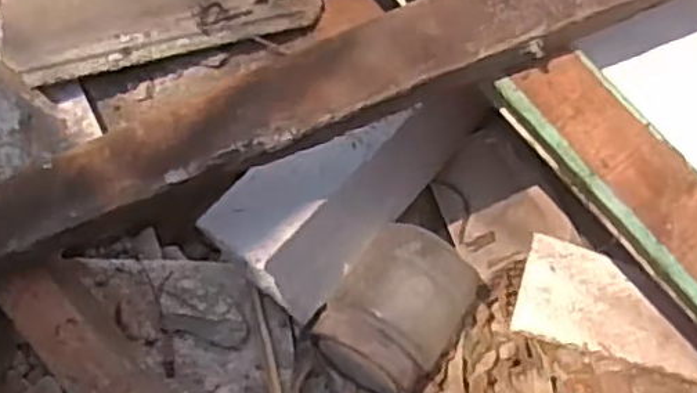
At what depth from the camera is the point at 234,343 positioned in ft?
2.249

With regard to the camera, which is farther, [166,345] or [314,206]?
[166,345]

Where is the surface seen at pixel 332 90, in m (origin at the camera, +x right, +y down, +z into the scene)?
(-0.010, -0.068, 0.516)

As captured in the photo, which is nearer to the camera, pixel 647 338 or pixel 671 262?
pixel 671 262

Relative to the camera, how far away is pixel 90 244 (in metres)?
0.712

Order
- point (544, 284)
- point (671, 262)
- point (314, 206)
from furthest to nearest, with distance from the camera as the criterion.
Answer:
point (544, 284) > point (314, 206) > point (671, 262)

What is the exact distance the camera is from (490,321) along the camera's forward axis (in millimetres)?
709

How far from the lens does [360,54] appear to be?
1.703 feet

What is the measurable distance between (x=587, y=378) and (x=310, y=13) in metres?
0.403

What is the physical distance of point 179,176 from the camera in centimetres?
53.1

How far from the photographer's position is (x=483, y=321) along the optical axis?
70.9 centimetres

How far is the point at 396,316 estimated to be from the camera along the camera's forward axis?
2.080 feet

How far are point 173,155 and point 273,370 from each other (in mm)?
227

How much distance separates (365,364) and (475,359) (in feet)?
0.369

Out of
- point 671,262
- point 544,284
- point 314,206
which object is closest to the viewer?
point 671,262

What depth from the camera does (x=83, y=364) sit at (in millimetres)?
560

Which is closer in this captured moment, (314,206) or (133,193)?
(133,193)

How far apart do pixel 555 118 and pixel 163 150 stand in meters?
0.257

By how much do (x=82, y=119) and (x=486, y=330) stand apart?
0.391 m

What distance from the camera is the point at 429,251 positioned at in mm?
664

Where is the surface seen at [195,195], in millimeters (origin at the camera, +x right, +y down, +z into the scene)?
(-141, -1, 754)

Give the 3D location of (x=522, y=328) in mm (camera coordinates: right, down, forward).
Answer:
(144, 108, 674)

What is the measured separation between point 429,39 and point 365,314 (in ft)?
0.764
